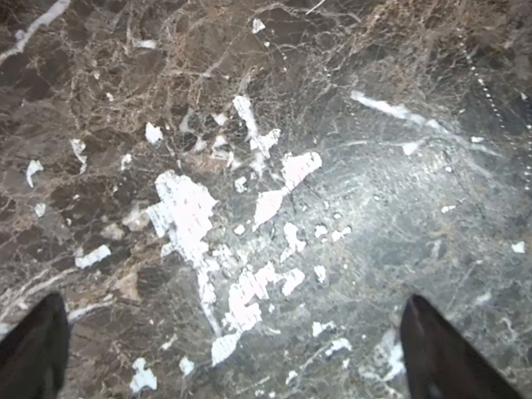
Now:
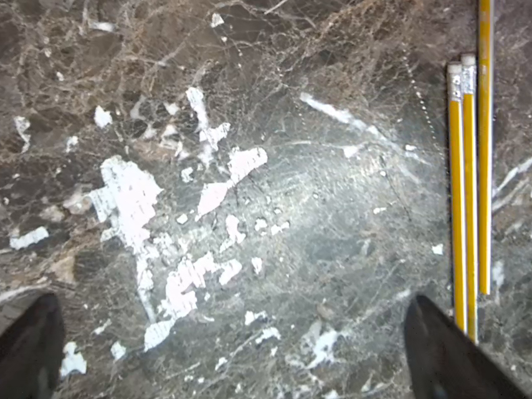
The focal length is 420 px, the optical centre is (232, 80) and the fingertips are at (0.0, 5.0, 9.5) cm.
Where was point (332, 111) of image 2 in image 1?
[387, 108]
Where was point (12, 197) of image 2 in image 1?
[74, 217]
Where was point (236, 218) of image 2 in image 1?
[294, 226]
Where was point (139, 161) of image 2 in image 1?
[192, 174]
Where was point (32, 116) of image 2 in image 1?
[87, 137]
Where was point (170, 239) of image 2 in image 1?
[229, 251]
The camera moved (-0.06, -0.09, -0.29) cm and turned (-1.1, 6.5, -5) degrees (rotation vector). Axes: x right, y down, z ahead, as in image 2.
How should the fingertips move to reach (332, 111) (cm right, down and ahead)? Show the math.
Match in image 1: (387, 108)
Lens distortion: small
With the camera's turn undone = (387, 108) rotated by (1.1, -6.5, 5) degrees = (332, 110)
Disparity in y = 110 - 111 = -1 px, too small to triangulate
Depth by eye ≈ 22.6 cm
Right of the camera = (x - centre x) · depth / focal length = (332 - 232) · 22.6 / 420 = 5.4 cm
Down from the camera = (y - centre y) · depth / focal length = (111 - 80) · 22.6 / 420 = 1.7 cm
From the fingertips = (right, down, depth) - fingertips = (5.4, 1.7, 22.6) - (0.0, 5.0, 9.5) = (5.4, -3.3, 13.1) cm
Between the fingers? no
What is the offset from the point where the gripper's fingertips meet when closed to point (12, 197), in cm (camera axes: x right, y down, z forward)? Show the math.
Match in image 1: (74, 217)
Lens distortion: small
With the camera's turn undone = (74, 217) rotated by (1.1, -6.5, 5) degrees = (6, 198)
Disparity in x = 6 - 12 = -6 px, too small to triangulate
Depth by eye ≈ 20.6 cm
Right of the camera ≈ -10.8 cm
Down from the camera ≈ 5.3 cm
From the fingertips = (right, down, depth) - fingertips = (-10.8, 5.3, 20.6) - (0.0, 5.0, 9.5) = (-10.8, 0.3, 11.1) cm
Between the fingers? no
